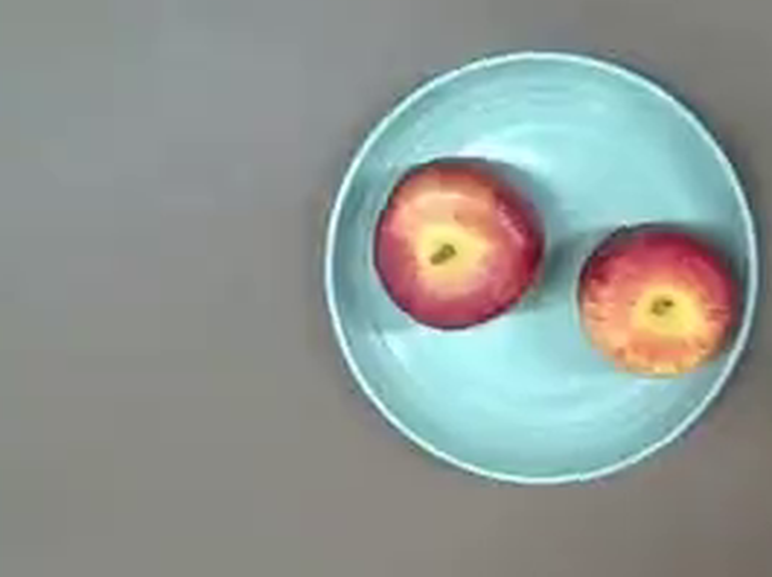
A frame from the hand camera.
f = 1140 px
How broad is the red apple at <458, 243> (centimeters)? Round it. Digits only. 7
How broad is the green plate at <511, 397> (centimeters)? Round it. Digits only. 20
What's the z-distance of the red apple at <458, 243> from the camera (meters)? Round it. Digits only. 0.48
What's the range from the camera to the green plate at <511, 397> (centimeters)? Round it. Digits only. 56
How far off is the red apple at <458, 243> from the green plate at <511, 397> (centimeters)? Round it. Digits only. 10
